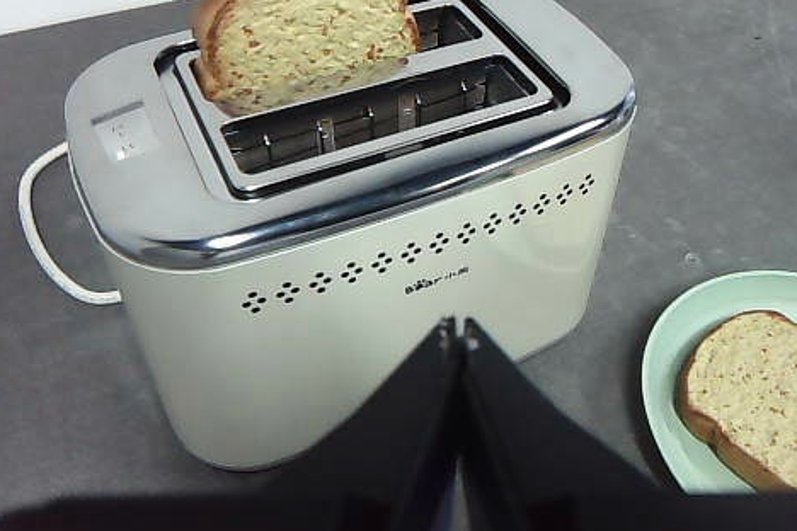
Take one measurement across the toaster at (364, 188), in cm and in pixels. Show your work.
Actual span ≈ 24.2 cm
Edges: (119, 287), (632, 81)
Span in the image = √((632 - 119)² + (287 - 81)²) = 553 px
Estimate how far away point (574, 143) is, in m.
0.341
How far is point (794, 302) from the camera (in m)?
0.491
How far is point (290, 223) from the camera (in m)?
0.295
